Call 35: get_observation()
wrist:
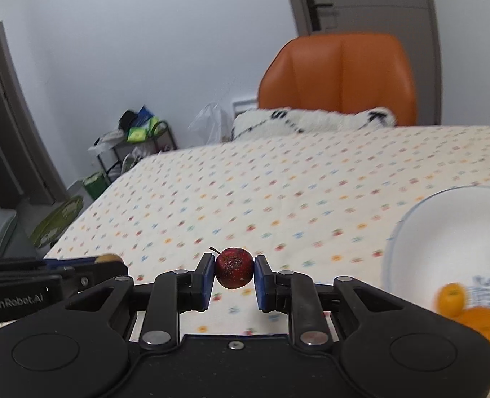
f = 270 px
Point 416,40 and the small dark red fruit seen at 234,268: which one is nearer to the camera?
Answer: small dark red fruit seen at 234,268
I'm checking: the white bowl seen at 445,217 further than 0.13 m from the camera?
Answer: Yes.
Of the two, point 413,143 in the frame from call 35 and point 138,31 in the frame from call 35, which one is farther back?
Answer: point 138,31 in the frame from call 35
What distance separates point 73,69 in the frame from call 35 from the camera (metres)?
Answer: 1.69
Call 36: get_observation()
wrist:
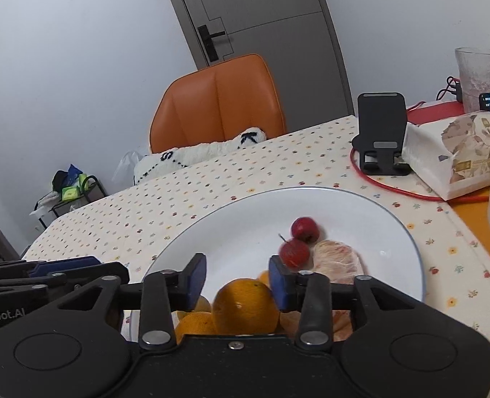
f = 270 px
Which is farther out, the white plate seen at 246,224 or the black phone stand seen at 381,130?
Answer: black phone stand
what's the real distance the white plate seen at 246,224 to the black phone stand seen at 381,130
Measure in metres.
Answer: 0.20
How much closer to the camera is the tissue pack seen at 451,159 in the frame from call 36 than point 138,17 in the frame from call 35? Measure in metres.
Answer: 1.21
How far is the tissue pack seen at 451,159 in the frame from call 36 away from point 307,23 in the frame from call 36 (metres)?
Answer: 1.56
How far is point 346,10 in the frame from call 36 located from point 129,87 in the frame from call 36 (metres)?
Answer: 1.36
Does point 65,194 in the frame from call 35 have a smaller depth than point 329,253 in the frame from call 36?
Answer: No.
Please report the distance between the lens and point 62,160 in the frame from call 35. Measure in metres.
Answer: 2.25
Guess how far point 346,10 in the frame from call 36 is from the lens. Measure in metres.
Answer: 1.08
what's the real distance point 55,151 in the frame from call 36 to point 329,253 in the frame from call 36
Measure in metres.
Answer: 2.12
